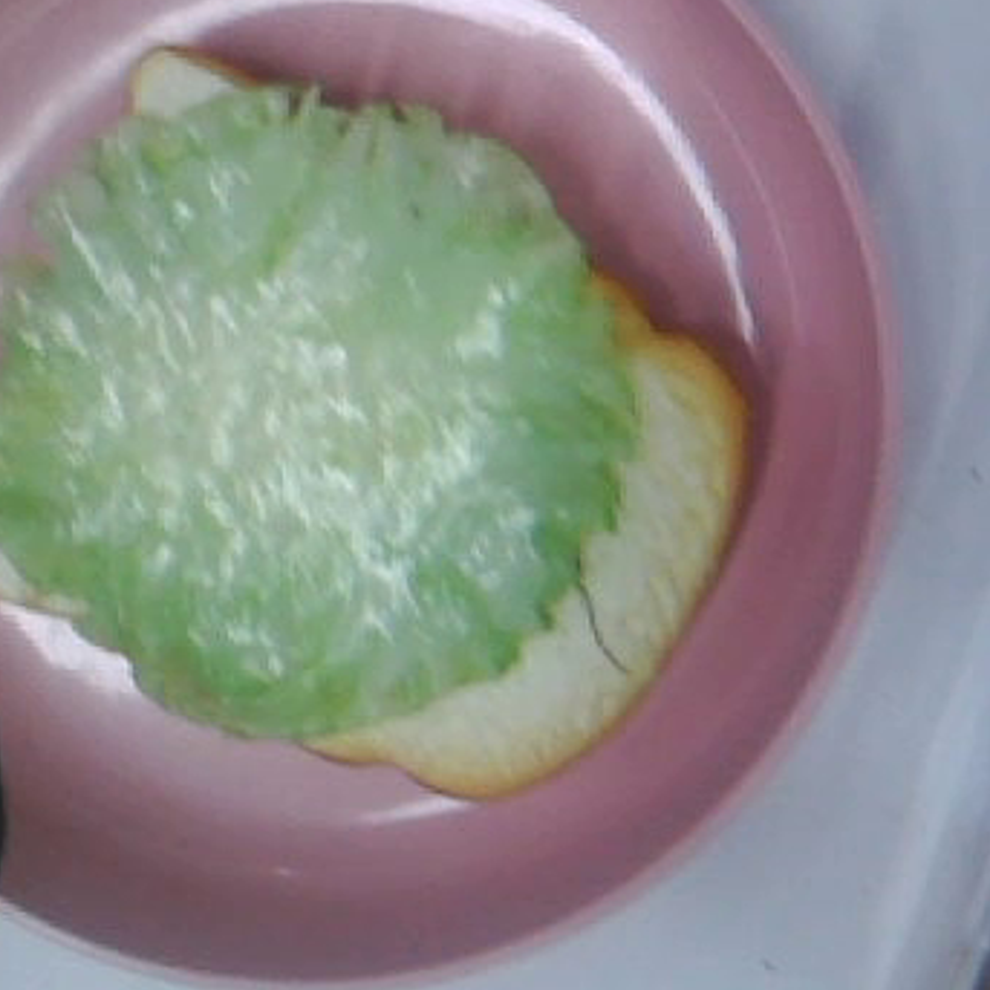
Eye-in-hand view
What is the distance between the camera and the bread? The bread has a depth from the camera of 25.7cm.
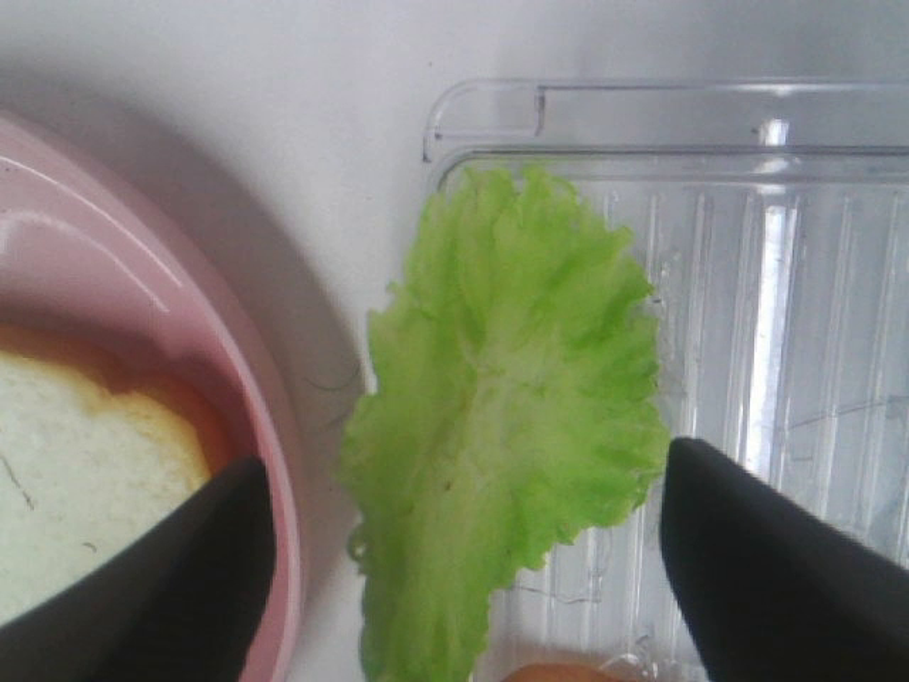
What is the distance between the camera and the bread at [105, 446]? The bread at [105, 446] has a depth from the camera of 17.0cm.
